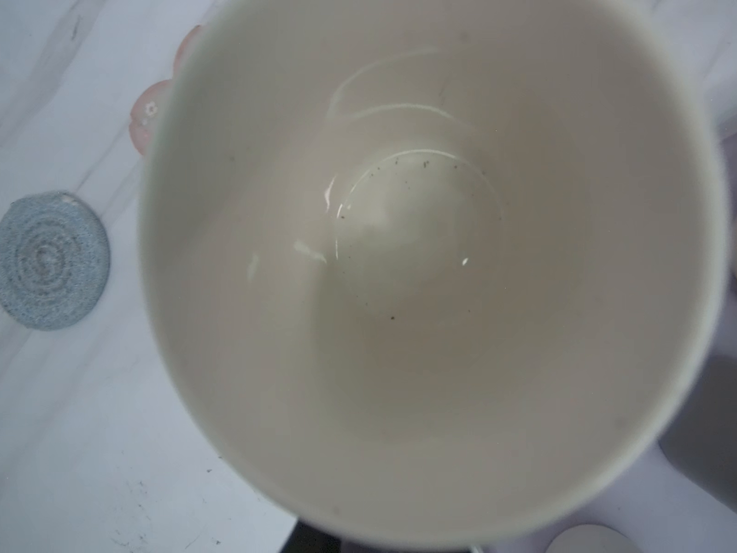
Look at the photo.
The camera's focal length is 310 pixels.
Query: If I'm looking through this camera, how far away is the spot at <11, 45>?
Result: Roughly 27 cm.
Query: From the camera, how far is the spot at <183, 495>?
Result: The depth is 24 cm.
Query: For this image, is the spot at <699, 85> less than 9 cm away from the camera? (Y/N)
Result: N
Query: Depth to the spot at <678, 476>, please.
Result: I'd estimate 19 cm.
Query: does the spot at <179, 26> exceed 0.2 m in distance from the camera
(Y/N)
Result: Y
